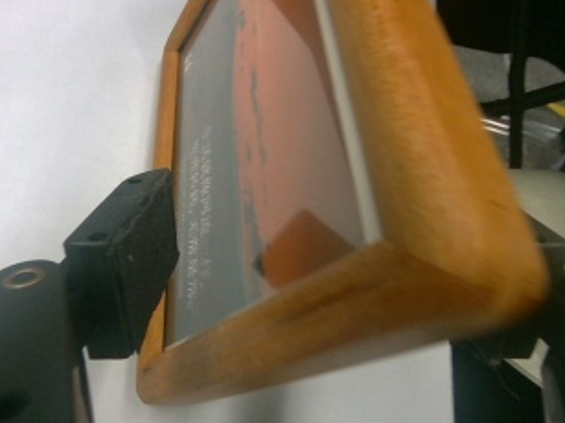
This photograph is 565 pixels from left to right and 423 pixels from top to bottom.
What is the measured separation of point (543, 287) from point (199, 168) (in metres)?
0.117

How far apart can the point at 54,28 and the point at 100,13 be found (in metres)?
0.029

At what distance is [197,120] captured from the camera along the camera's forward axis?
16.9 cm

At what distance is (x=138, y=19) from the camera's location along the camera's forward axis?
0.240m

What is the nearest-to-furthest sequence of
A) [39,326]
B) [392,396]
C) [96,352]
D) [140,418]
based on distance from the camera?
[39,326], [96,352], [140,418], [392,396]

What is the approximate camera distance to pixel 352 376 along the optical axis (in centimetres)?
15.5

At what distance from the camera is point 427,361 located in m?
0.164

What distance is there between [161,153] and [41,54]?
0.322 ft

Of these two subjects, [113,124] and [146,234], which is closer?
[146,234]

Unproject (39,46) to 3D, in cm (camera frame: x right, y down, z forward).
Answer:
(-13.2, -8.9, 21.2)

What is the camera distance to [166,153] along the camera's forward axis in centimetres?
18.1

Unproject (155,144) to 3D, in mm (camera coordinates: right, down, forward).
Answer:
(-60, -32, 187)

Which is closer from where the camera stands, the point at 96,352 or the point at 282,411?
the point at 96,352

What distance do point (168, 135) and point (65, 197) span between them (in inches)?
2.08

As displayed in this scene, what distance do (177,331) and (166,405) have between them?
25mm

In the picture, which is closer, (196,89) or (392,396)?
(392,396)

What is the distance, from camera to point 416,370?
161mm

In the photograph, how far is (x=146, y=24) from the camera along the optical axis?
23.9 cm

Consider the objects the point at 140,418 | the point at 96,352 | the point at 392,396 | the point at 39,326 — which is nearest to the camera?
the point at 39,326

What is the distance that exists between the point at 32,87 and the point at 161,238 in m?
0.158

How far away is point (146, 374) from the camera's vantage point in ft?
0.432

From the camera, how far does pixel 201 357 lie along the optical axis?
110 mm

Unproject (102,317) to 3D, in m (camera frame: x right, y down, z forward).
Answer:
(-0.035, 0.020, 0.076)
